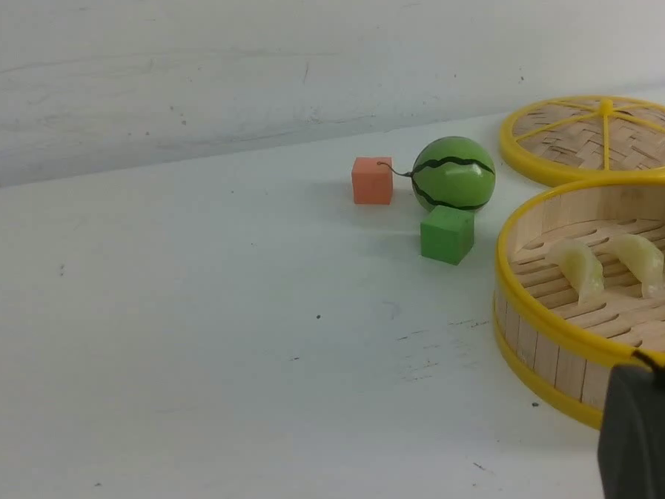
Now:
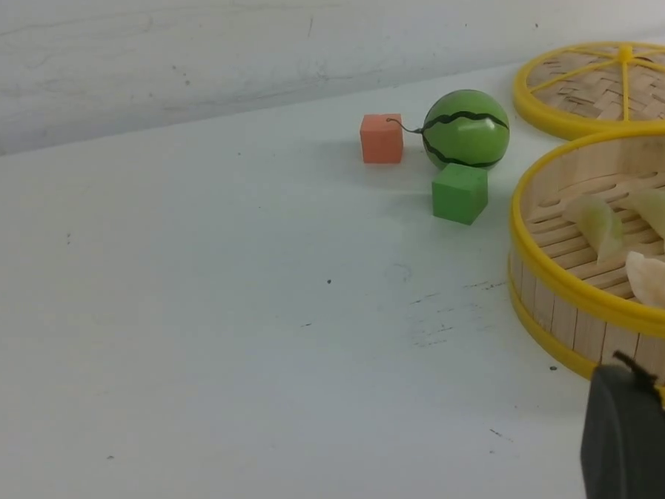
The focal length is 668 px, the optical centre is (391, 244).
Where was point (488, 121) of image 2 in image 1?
[475, 166]
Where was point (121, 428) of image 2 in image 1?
[109, 457]
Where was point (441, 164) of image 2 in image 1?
[429, 206]
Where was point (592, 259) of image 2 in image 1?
[574, 299]
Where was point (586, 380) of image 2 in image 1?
[567, 415]
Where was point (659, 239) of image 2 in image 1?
[637, 283]
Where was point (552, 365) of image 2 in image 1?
[534, 402]
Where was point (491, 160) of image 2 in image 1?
[478, 203]
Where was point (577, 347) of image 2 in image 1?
[559, 384]
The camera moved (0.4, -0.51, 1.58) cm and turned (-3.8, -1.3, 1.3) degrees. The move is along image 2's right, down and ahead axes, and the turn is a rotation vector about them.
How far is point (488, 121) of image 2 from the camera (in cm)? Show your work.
In image 1: (475, 166)
Lens distortion: small
Without the rotation = (475, 166) rotated by (3.8, 1.3, -1.3) degrees = (489, 118)
Shift in y = 118 − 121 = -3 px, too small to triangulate
Estimated depth ≈ 56.2 cm
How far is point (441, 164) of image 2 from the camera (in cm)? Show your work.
In image 1: (429, 206)
Lens distortion: small
Without the rotation = (429, 206) rotated by (3.8, 1.3, -1.3) degrees = (443, 160)
Shift in y = 160 − 164 = -4 px, too small to triangulate
Estimated depth ≈ 58.2 cm
